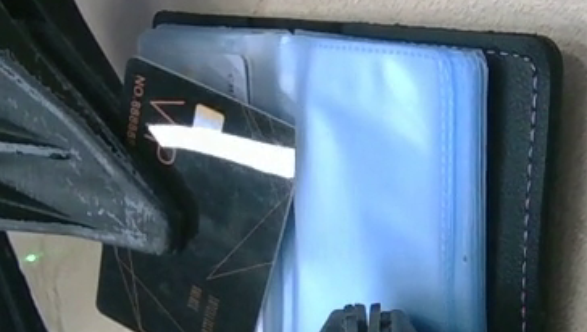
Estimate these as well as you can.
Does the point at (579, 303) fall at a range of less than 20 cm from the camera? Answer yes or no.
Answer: Yes.
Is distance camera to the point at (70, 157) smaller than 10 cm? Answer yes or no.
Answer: No.
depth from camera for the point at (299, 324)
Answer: About 18.0 cm from the camera.
